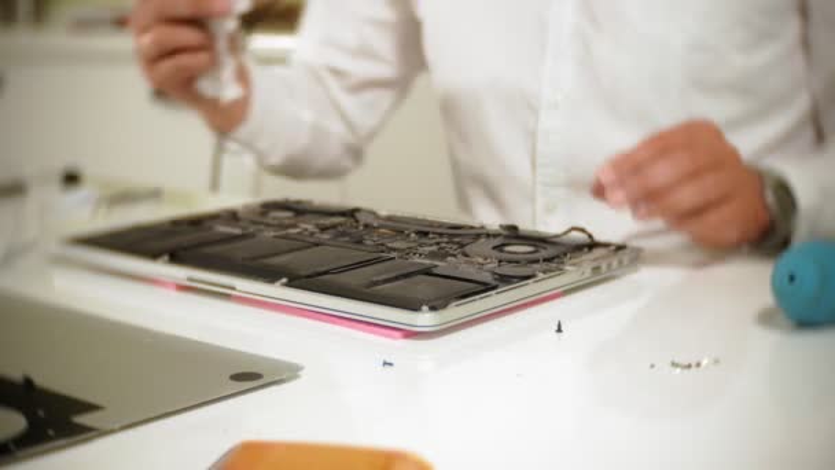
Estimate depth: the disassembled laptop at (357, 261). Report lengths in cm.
103.5 centimeters
